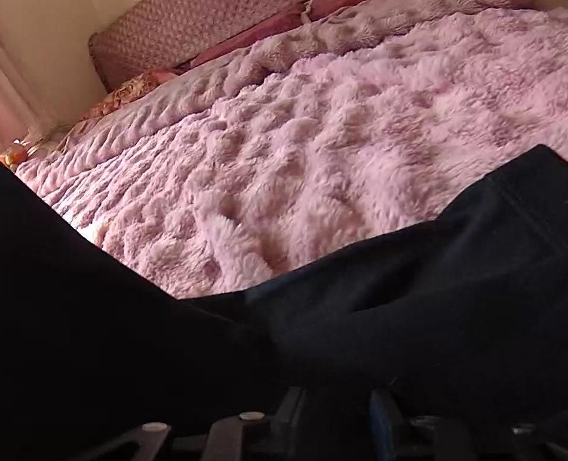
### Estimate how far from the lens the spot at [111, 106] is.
Its depth is about 194.2 centimetres.

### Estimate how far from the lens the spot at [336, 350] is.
Its depth is about 16.3 centimetres.

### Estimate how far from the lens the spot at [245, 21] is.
Its depth is about 194.7 centimetres.

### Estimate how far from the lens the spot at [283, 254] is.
Its depth is about 30.7 centimetres.

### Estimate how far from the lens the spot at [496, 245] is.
Its depth is about 17.8 centimetres.

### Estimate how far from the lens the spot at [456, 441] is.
Its depth is about 7.4 centimetres.

